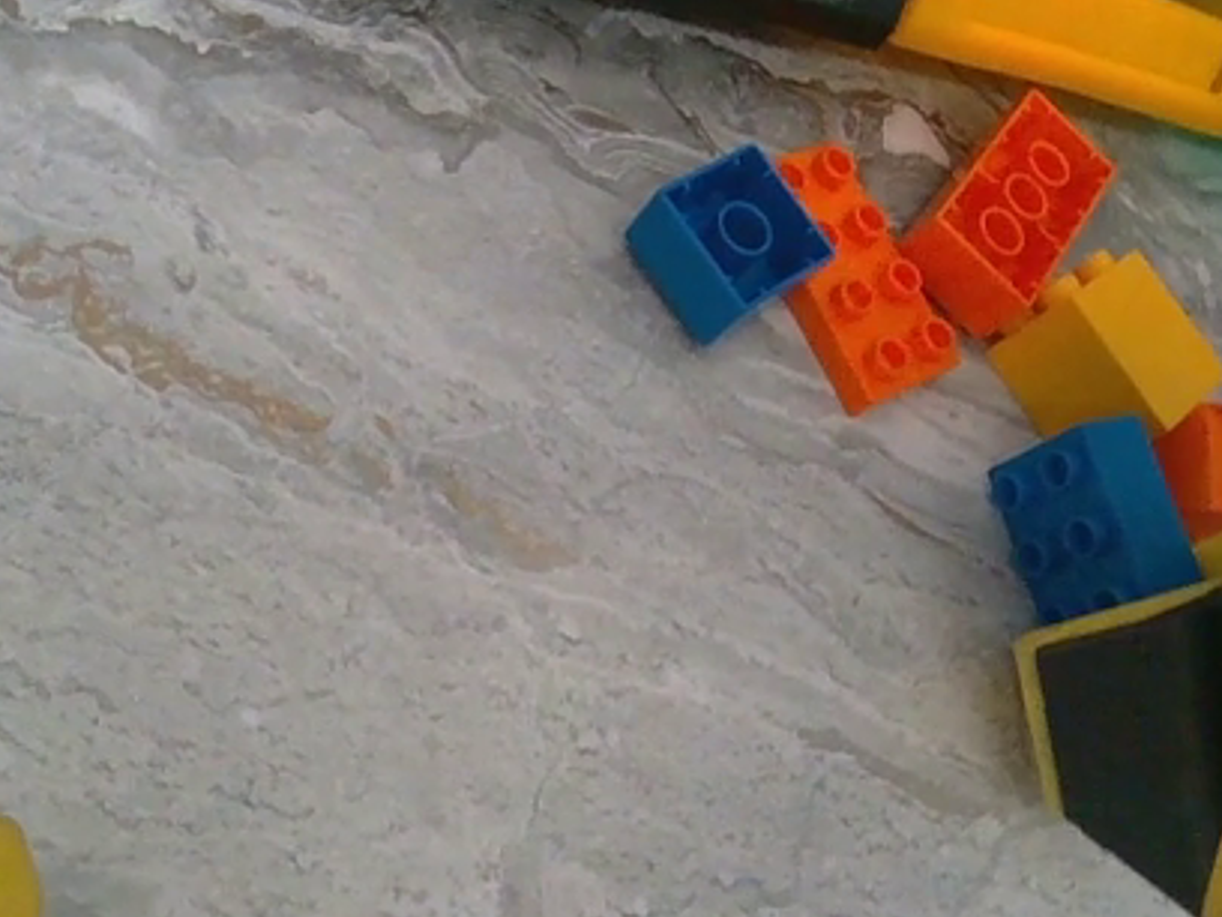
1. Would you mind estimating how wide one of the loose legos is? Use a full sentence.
A grasp on one of the loose legos requires a jaw opening of about 1.3 in.
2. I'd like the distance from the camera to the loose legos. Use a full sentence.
The range from the camera to the loose legos is 11.5 in.
